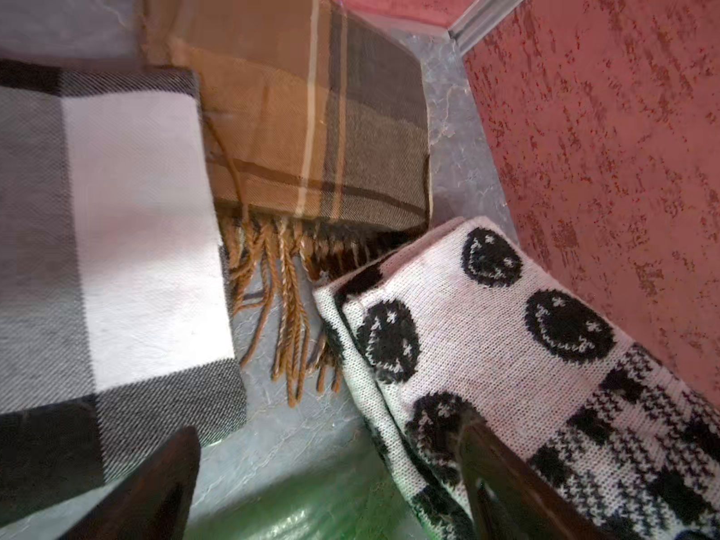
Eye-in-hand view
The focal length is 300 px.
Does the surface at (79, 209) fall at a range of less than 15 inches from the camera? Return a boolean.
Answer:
True
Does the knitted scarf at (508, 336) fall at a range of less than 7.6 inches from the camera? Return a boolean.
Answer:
False
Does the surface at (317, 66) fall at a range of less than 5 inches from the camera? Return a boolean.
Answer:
False
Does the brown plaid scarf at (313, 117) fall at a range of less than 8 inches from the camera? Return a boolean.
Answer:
False
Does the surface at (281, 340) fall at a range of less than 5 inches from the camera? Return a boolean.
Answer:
False
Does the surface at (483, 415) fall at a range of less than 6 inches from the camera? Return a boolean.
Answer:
False
